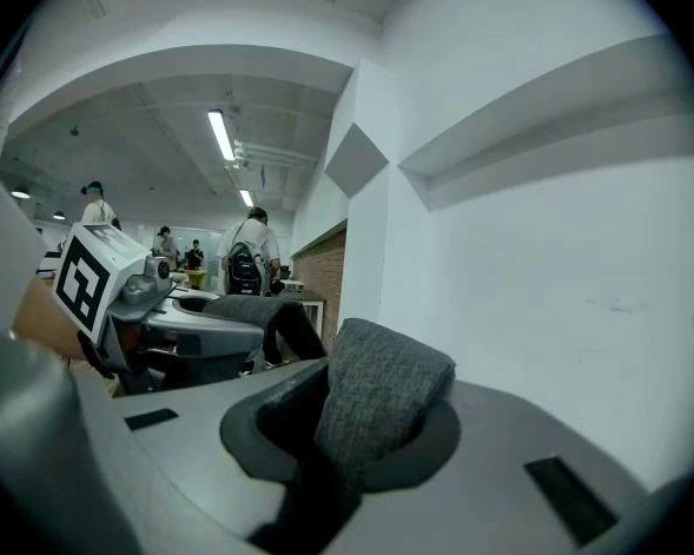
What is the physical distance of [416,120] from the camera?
485mm

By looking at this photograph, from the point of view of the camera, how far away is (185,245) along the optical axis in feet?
14.89

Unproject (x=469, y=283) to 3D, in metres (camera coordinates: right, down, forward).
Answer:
(0.376, 0.020, 0.490)

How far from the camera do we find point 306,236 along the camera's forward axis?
2771mm

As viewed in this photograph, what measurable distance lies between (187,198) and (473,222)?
706.8cm

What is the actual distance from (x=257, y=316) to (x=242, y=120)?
3.46 meters

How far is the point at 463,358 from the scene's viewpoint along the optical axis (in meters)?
0.48

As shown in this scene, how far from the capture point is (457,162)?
1.651 ft

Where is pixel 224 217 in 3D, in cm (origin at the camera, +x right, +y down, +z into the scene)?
(-397.6, -194.5, 486.8)

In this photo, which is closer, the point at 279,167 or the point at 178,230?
the point at 279,167

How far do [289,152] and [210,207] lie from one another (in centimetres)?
414.9

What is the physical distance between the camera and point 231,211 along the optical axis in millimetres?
4902

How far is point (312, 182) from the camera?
2.77 meters

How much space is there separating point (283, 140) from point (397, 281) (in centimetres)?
339.1

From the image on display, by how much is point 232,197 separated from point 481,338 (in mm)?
6598

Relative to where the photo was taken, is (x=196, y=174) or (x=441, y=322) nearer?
(x=441, y=322)

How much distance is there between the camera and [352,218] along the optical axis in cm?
91.9

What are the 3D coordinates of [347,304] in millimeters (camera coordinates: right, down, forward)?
(1, 142, 925)

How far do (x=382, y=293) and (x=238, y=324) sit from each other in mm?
521

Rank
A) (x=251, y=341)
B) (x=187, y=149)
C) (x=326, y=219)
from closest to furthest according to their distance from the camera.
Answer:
(x=251, y=341)
(x=326, y=219)
(x=187, y=149)

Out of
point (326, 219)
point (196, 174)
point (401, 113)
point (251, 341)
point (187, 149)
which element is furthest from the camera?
point (196, 174)

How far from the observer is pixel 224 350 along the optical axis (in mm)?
123

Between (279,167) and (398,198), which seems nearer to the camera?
(398,198)
